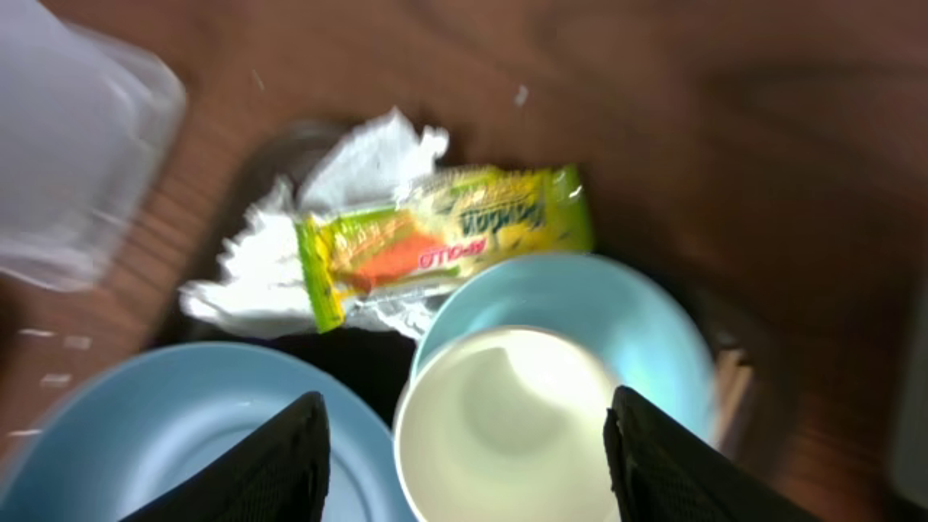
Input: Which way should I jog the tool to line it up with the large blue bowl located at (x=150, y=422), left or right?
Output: Left
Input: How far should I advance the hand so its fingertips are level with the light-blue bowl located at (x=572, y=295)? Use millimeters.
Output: 115 millimeters
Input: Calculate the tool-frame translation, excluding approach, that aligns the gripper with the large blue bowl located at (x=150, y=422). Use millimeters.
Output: Left 148 millimeters, down 92 millimeters
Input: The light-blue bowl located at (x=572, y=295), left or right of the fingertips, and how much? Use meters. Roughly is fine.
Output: Right 0.05 meters
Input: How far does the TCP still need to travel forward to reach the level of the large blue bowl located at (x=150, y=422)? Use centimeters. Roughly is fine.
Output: 10 centimeters
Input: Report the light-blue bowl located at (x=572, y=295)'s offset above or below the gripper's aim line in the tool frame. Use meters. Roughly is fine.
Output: Down 0.03 meters
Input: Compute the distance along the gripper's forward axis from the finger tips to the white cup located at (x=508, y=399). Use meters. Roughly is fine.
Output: 0.05 meters
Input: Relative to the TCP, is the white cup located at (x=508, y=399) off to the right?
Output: Yes
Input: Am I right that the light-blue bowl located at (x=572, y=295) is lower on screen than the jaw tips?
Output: No
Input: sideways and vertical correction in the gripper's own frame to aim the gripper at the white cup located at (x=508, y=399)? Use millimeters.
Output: Right 15 millimeters, down 33 millimeters
